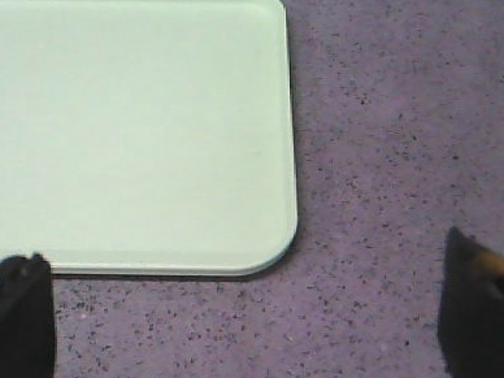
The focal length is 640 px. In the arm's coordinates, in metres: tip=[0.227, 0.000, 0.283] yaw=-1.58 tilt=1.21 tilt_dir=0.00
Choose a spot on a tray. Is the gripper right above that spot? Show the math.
Tray: pixel (99, 129)
Spot straight below the gripper: below the picture
Gap right in the picture ≈ -0.094 m
Gap up in the picture ≈ 0.235 m
Picture right, in the arm's axes = (cos(yaw), sin(yaw)) = (cos(-1.58), sin(-1.58)) = (-0.009, -1.000)
Picture up, in the arm's axes = (-sin(yaw), cos(yaw)) = (1.000, -0.009)
Move = gap right · picture right + gap up · picture up = -0.094 · (-0.009, -1.000) + 0.235 · (1.000, -0.009) = (0.236, 0.092) m
Goal = tip + move = (0.227, 0.000) + (0.236, 0.092) = (0.463, 0.092) m
Distance to move = √(0.236² + 0.092²) = 0.253 m
Lined up (within 0.02 m)? 0.253 ≥ 0.02, so no
